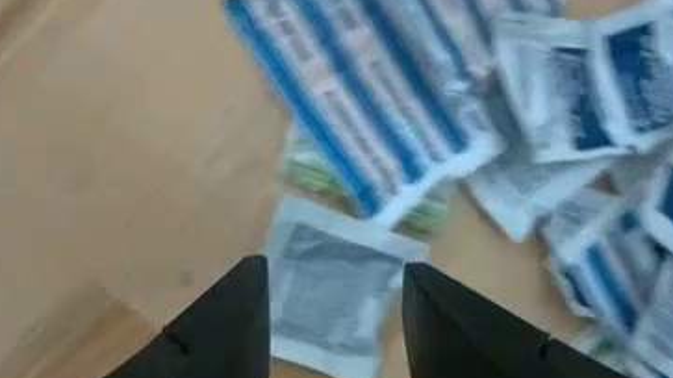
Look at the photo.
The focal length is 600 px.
The straight-line distance between the gripper tips and the blue-striped packet at column 340, row 56 is 8.8 cm.
The approach depth from the fingertips to the alcohol pad packet at column 340, row 258 is about 6.5 cm.
